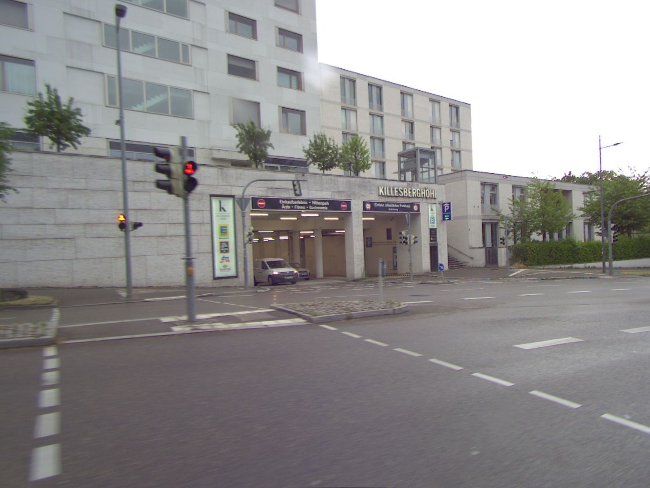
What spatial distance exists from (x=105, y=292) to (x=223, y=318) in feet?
38.4

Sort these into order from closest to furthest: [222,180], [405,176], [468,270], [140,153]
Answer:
1. [222,180]
2. [140,153]
3. [468,270]
4. [405,176]

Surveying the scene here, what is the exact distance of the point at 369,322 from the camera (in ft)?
26.0

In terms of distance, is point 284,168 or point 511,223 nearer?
point 284,168

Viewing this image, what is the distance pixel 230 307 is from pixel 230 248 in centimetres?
1352

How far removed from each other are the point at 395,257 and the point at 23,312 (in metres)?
26.9

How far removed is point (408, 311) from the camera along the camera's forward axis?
9186mm

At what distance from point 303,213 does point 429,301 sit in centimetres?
1881

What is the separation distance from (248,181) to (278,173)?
4.60 m

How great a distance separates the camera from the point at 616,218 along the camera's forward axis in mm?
38619

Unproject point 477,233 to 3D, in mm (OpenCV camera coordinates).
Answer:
(14264, -912, 36394)

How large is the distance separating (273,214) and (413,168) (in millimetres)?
12362

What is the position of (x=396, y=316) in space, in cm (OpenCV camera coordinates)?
(156, 151, 855)

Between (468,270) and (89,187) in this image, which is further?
(468,270)

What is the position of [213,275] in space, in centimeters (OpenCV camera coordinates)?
(-628, 169, 2311)

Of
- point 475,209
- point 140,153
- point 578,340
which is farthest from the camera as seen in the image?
point 475,209

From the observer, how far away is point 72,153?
2387cm

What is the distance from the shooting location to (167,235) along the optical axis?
71.6 feet

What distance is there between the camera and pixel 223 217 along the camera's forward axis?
2355 cm

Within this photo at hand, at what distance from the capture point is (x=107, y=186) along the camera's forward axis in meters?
20.4

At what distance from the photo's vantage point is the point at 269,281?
84.6 feet

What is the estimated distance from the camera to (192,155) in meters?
27.5

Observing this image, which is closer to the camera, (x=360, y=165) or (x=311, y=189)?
(x=311, y=189)
